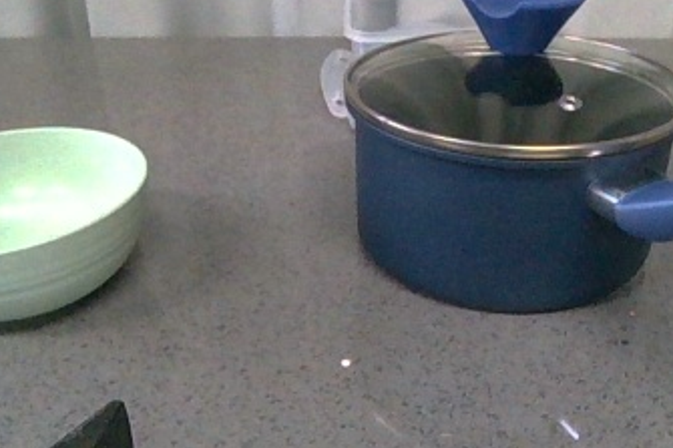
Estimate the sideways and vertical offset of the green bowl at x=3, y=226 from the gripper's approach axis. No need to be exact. left by 0.21 metres, then down by 0.14 metres
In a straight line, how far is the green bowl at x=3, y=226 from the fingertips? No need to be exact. 0.40 metres
